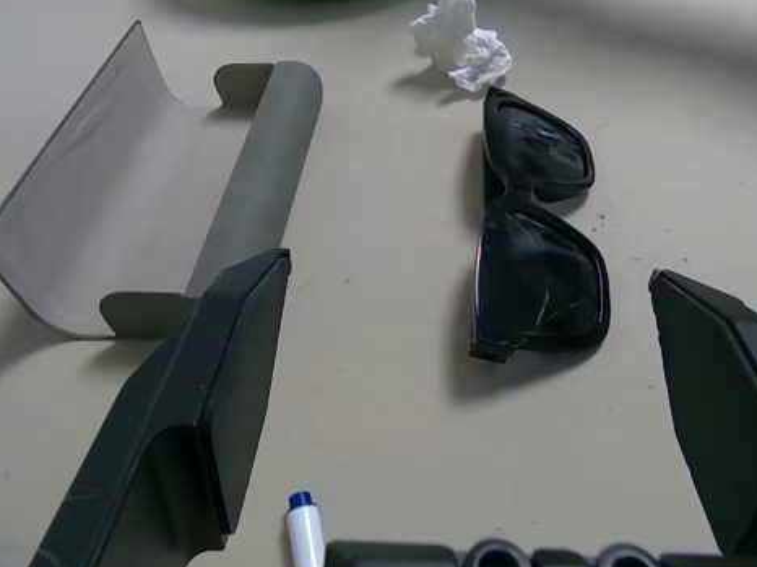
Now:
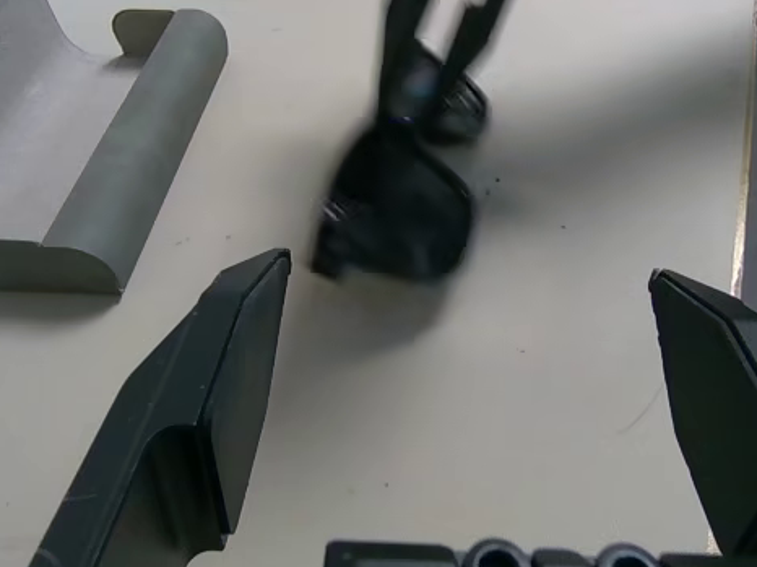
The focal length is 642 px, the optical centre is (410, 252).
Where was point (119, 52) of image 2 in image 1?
[218, 104]
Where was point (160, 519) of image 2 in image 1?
on the gripper
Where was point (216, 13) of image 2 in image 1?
[312, 63]
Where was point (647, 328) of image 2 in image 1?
out of view
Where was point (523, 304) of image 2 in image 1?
[645, 340]
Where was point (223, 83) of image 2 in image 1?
[320, 130]
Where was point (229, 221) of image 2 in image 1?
[346, 265]
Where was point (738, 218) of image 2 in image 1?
out of view
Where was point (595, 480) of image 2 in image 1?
hidden
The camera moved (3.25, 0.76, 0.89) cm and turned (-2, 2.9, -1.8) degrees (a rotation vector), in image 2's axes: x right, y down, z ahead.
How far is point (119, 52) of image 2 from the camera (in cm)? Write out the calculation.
In image 1: (218, 104)
Lens distortion: small
Without the rotation = (218, 104) rotated by (2, -2.9, 1.8) degrees = (185, 71)
Parallax in x = 185 - 119 = 66 px
Pixels from centre = 185 - 410 = -225 px
Depth = (focal length · move right - pixels from centre · move ahead) / parallax = (642 · 3.25 - (-225) · 0.89) / 66 = (2086.5 - (-200.25)) / 66 = 2286.75 / 66 = 34.6 cm
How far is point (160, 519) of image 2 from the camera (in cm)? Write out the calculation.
In image 1: it moves with the camera, so can't triangulate
Depth by eye ≈ 7.9 cm
